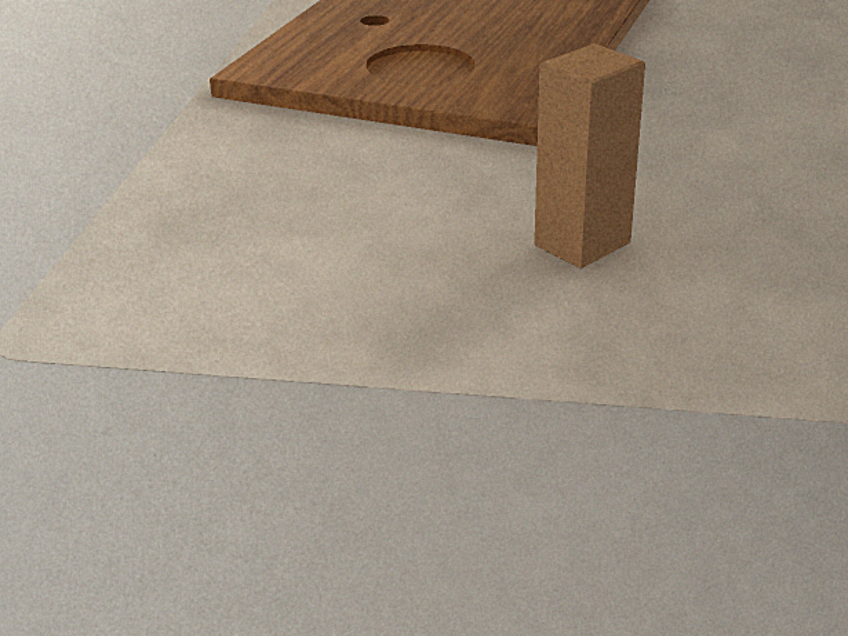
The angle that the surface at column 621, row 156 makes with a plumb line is 0°.
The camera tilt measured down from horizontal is 33°.
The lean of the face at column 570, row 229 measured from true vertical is 0°.
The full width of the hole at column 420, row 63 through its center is 50 millimeters.
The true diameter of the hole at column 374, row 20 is 15 millimeters.
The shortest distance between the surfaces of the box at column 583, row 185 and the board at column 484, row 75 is 65 millimeters.
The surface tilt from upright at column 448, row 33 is 90°.
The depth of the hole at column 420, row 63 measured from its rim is 3 millimeters.
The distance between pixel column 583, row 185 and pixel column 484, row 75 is 160 millimeters.
